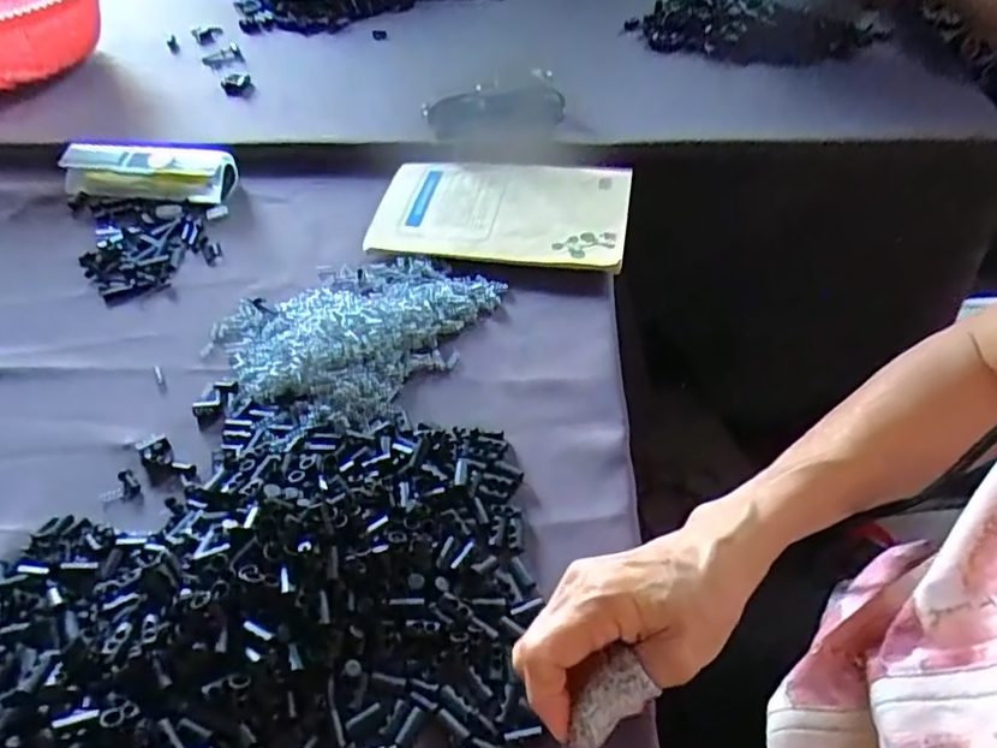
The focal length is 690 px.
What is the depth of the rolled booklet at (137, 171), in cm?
63.3
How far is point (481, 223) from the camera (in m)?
0.573
